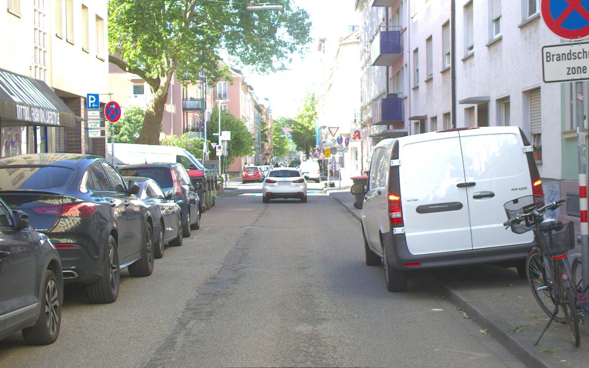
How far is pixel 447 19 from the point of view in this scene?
33.7 meters

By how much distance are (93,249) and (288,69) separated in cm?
5424

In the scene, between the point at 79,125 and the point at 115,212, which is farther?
the point at 79,125

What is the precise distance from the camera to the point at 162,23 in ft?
172

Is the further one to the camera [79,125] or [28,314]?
[79,125]

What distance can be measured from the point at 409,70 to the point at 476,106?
18223 millimetres

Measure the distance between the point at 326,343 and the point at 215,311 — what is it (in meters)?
2.18

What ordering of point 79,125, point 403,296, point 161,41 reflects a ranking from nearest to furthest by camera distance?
point 403,296 < point 79,125 < point 161,41

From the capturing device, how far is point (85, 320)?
1047 cm

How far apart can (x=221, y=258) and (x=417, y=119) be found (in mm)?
25325

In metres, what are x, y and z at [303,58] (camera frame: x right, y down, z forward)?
(0.68, -7.71, 66.80)

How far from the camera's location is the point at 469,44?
2923 centimetres

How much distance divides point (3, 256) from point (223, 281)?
6.52m

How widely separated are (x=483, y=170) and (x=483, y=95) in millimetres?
15564

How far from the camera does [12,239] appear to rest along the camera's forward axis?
794cm

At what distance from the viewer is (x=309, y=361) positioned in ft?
27.3

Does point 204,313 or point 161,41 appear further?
point 161,41

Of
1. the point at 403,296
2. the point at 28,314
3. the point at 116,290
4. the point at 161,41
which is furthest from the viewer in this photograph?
the point at 161,41

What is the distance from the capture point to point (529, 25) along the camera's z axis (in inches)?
843

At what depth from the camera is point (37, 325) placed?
8484mm

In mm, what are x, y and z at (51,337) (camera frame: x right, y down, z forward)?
(-2041, 1322, 8913)

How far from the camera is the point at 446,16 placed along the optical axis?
33848mm

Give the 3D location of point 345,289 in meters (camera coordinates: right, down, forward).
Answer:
(0.67, 1.35, 13.13)
